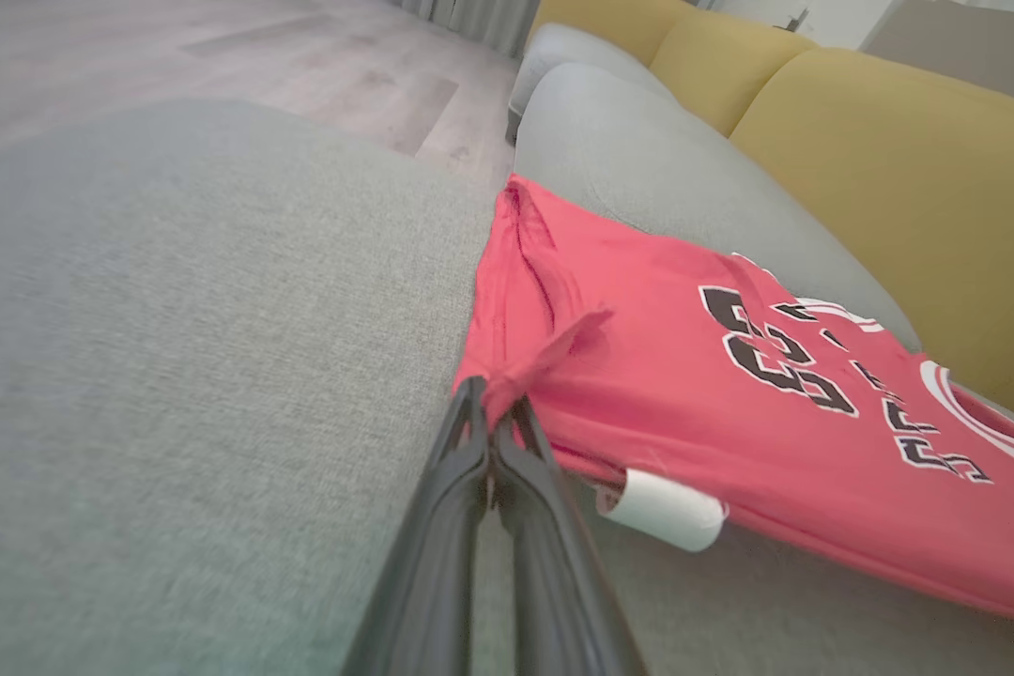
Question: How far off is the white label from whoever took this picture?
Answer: Maybe 4.4 in.

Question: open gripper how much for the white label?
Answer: 0.6 in or so.

